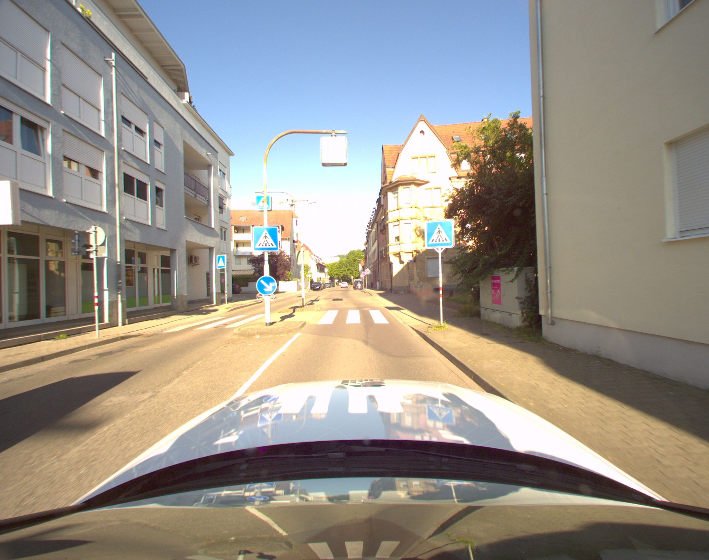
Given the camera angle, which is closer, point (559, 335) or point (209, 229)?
point (559, 335)

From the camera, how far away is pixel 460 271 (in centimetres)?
1003

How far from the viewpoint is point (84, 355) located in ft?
22.0

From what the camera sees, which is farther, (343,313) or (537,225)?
(343,313)

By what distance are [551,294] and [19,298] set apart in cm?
1566

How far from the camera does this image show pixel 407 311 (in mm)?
12359

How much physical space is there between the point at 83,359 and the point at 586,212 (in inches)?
438

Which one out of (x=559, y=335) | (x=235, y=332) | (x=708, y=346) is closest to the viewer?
(x=708, y=346)

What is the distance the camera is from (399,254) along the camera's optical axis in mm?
26279

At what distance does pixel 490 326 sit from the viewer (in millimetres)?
7542

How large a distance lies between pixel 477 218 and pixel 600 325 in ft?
14.9

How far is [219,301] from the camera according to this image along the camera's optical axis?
1828 cm

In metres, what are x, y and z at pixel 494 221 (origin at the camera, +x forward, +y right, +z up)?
(7.60, 3.86, 1.62)

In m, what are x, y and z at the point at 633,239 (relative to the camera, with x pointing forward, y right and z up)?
(3.93, 4.06, 0.58)

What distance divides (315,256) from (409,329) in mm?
72133

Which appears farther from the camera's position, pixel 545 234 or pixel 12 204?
pixel 12 204

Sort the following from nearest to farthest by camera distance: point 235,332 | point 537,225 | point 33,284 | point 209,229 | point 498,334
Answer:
point 537,225 < point 498,334 < point 235,332 < point 33,284 < point 209,229

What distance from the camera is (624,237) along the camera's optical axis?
4.07 meters

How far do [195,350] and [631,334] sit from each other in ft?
27.6

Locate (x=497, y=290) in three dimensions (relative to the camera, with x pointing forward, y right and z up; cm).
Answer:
(787, 409, -35)

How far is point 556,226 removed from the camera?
5396 mm

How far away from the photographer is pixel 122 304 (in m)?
10.3

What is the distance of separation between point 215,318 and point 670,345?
14851 mm
